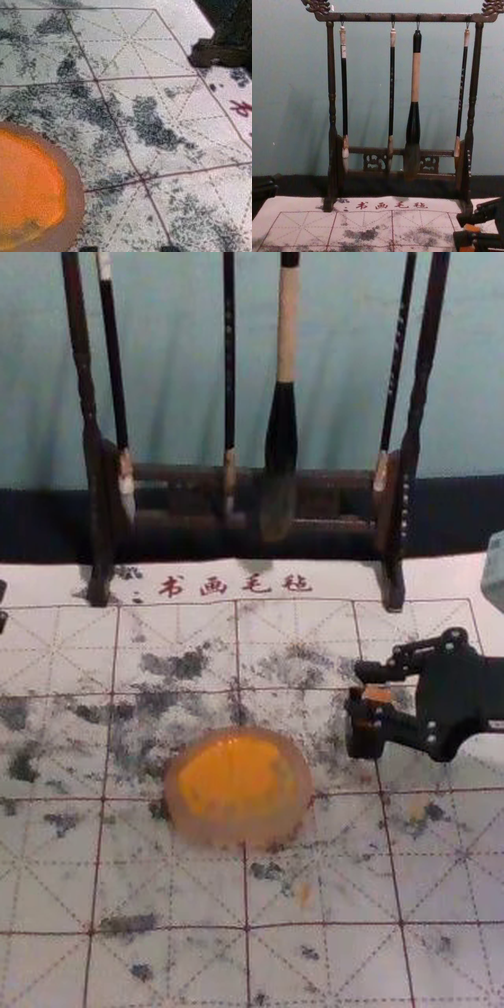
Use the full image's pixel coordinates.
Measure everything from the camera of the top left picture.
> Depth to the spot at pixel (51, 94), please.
33.0 centimetres
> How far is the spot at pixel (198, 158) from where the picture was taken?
32.3 centimetres
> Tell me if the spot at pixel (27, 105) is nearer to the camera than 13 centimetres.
no
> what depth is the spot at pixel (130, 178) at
29.5 centimetres
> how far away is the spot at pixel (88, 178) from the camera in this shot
28.7 centimetres
